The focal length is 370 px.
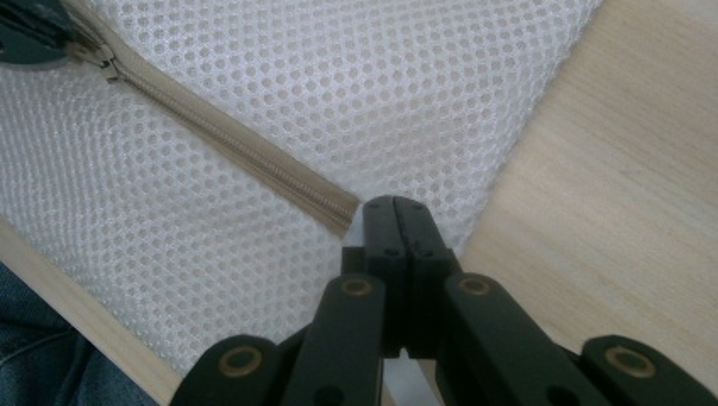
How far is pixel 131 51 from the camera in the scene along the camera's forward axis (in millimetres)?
125

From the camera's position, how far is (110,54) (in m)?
0.125

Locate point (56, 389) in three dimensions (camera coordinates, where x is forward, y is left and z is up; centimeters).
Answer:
(20.7, 17.1, -10.6)

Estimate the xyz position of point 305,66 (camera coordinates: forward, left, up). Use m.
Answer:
(0.118, 0.017, 0.044)

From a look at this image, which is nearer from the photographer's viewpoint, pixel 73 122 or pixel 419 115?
pixel 419 115

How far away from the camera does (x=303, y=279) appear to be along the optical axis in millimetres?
105

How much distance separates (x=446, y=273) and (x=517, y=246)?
51mm

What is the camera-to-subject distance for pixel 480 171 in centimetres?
10.9

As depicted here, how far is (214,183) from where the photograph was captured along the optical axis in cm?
11.7

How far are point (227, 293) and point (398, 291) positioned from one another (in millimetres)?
68

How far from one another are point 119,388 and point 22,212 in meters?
0.129

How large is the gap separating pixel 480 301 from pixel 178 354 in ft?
0.331

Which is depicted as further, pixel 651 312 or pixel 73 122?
pixel 73 122

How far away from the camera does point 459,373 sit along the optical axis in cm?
6.2

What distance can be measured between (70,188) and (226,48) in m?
0.072

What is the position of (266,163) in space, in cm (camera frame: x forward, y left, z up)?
(11.7, 2.9, 1.2)

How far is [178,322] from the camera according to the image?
0.386 feet

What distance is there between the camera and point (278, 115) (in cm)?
11.7

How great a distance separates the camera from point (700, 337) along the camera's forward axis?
10.3 centimetres

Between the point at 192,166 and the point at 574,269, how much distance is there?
121 mm
